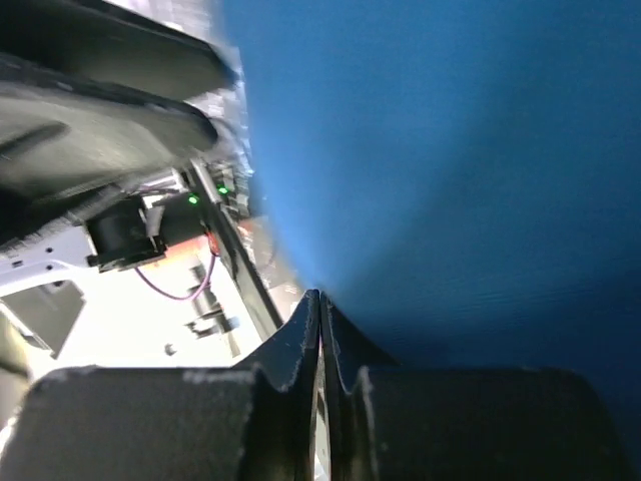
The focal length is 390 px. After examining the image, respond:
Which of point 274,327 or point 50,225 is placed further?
point 274,327

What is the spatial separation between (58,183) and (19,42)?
0.04 m

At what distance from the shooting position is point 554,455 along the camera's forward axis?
0.03m

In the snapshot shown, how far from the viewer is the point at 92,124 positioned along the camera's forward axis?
99 millimetres

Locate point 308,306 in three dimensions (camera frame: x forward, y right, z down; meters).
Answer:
(0.121, -0.005, 0.019)

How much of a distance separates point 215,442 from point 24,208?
0.13m

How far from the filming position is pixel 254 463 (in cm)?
3.6

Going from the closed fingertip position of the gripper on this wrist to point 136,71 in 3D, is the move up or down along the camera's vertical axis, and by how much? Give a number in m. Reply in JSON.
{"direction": "up", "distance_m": 0.072}

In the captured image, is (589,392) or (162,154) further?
(162,154)

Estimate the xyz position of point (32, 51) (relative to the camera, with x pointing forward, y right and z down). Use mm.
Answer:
(112, -84, -56)

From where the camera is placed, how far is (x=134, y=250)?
45.0cm

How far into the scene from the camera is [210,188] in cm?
47.4

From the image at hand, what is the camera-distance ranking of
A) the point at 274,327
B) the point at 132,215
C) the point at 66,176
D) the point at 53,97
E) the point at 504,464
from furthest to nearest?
the point at 132,215 → the point at 274,327 → the point at 66,176 → the point at 53,97 → the point at 504,464

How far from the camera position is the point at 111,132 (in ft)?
0.33

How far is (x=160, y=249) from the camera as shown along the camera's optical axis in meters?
0.48

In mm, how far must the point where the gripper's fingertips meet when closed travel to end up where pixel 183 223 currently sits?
389

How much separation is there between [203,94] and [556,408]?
0.421ft

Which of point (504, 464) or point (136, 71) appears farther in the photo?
point (136, 71)

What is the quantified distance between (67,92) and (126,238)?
394mm

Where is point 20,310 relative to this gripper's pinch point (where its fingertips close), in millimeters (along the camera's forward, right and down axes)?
(753, -706, 133)

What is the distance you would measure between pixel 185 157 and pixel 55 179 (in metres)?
0.04

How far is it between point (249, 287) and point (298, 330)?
1.213 feet

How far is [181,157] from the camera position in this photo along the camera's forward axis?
11.2 cm

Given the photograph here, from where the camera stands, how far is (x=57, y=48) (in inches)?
4.40

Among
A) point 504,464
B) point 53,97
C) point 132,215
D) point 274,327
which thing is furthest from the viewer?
point 132,215

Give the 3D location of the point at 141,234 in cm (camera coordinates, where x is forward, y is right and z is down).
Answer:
(45.8, -21.5, -1.2)

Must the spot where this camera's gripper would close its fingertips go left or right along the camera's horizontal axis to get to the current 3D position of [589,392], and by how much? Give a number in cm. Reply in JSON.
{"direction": "right", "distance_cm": 2.4}
